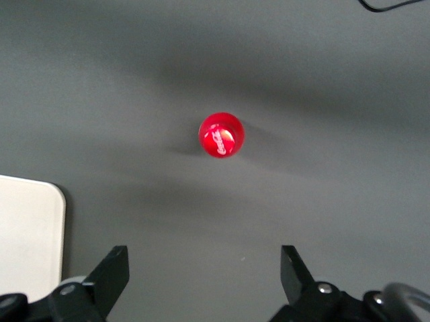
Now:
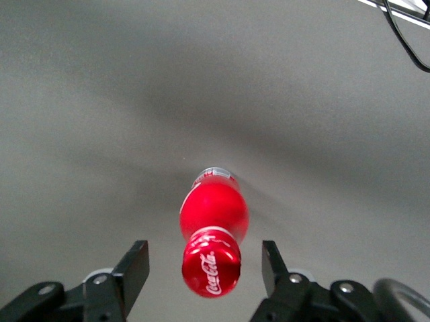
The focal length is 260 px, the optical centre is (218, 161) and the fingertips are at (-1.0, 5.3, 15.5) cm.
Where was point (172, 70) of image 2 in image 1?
[176, 45]
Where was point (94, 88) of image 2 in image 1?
[116, 67]
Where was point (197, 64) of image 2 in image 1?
[194, 38]
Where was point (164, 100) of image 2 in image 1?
[174, 69]
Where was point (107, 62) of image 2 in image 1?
[123, 46]
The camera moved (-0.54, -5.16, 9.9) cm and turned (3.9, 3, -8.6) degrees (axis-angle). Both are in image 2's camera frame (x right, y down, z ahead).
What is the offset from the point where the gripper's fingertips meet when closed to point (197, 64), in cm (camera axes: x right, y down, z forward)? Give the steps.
Match in image 1: (194, 38)
Lens distortion: small
Corrected for the turn = (194, 38) rotated by (-3.9, -3, 8.6) degrees = (198, 55)
Disparity in y = 55 − 64 = -9 px, too small to triangulate
Depth ≈ 28.6 cm
Right of the camera = (x − centre x) × depth / focal length = (197 − 218) × 28.6 / 260 = -2.3 cm
Down from the camera = (y − centre y) × depth / focal length = (64 − 161) × 28.6 / 260 = -10.7 cm
Offset = (right, down, depth) − fingertips = (-2.3, -10.7, 28.6) − (-1.0, 5.3, 15.5) = (-1.3, -16.0, 13.1) cm
Is that point where the fingertips would close? no
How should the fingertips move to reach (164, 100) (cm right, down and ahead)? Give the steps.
Match in image 1: (174, 69)
Lens distortion: small
Corrected for the turn = (174, 69) rotated by (-3.9, -3, 8.6) degrees = (174, 81)
Disparity in y = 81 − 100 = -19 px
Pixels from centre = 81 − 161 = -80 px
Depth = (focal length × move down − pixels from centre × move ahead) / disparity = (260 × (-5.16) − (-80) × 9.9) / (-19) = (-1341.6 − (-792)) / (-19) = -549.6 / (-19) = 28.9 cm
Right of the camera = (x − centre x) × depth / focal length = (164 − 218) × 28.9 / 260 = -6.0 cm
Down from the camera = (y − centre y) × depth / focal length = (100 − 161) × 28.9 / 260 = -6.8 cm
Offset = (right, down, depth) − fingertips = (-6.0, -6.8, 28.9) − (-1.0, 5.3, 15.5) = (-5.0, -12.1, 13.4) cm
Is that point where the fingertips would close? no
